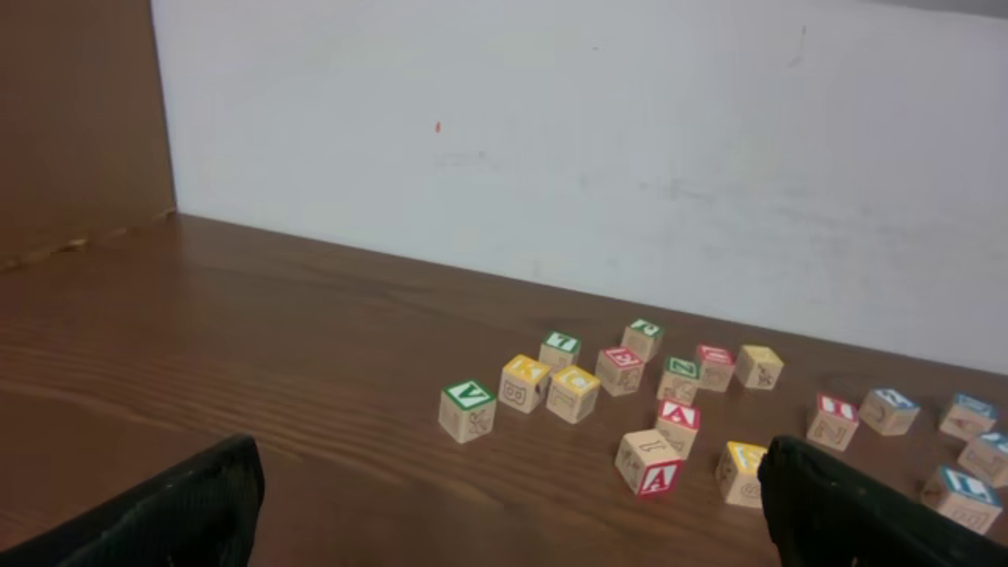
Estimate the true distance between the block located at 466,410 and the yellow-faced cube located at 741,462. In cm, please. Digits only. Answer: 19.1
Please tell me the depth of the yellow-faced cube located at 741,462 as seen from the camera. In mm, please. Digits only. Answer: 347
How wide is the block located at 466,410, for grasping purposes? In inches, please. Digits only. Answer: 1.6
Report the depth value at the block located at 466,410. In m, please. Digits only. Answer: 0.358
